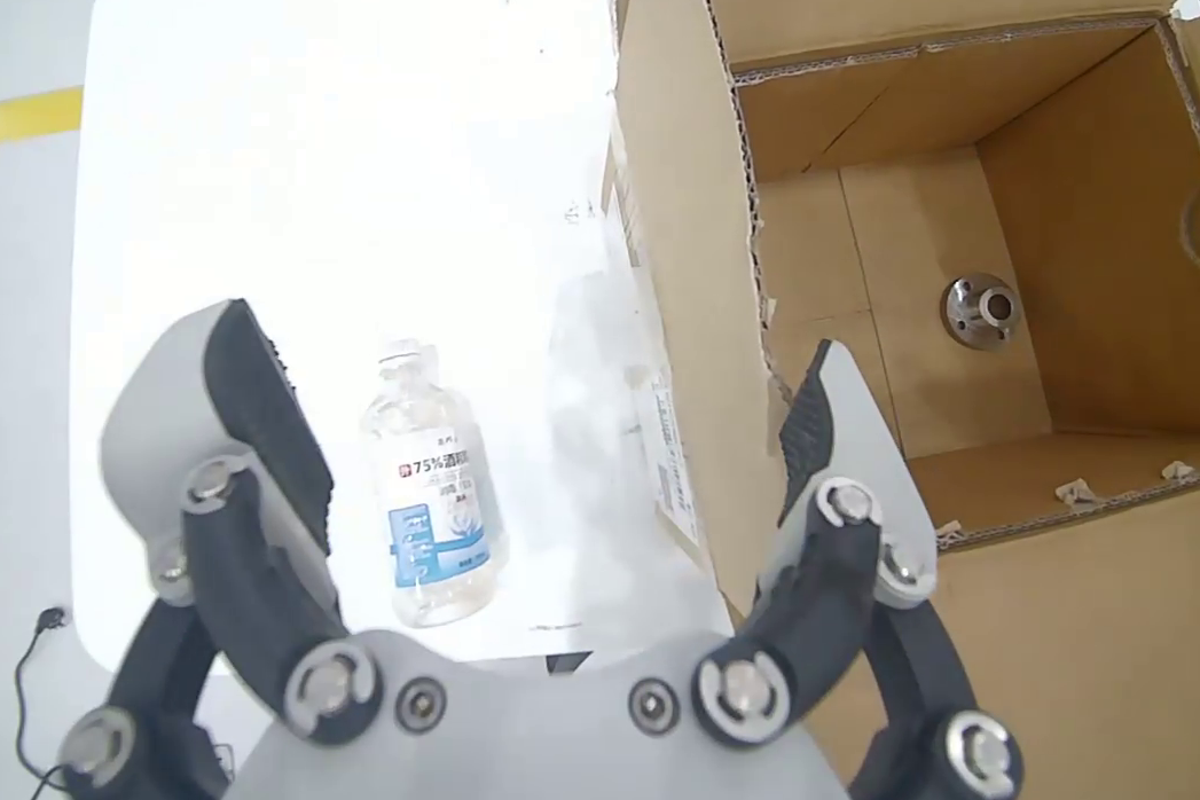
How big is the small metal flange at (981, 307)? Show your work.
Physical span: about 5.4 cm
Edges: (981, 274), (981, 350)
Span in pixels = 350 - 274 = 76 px
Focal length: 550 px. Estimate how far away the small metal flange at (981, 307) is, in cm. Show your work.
Depth = focal length * physical span / span in pixels = 550 * 5.4 / 76 = 39.1 cm
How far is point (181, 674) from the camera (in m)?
0.075
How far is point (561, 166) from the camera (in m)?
0.431
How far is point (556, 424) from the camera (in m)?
0.403
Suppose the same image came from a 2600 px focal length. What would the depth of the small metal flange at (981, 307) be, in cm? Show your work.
Depth = focal length * physical span / span in pixels = 2600 * 5.4 / 76 = 184.7 cm
